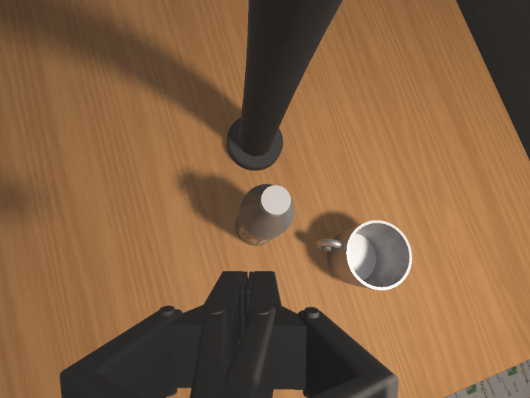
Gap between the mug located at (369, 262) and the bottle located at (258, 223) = 56 millimetres
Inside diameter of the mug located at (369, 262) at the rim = 84 millimetres
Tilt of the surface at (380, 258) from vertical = 5°
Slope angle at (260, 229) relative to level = 65°
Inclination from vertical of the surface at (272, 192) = 90°
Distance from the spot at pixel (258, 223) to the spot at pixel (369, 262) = 250 millimetres
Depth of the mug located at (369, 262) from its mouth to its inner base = 91 millimetres
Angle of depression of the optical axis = 76°
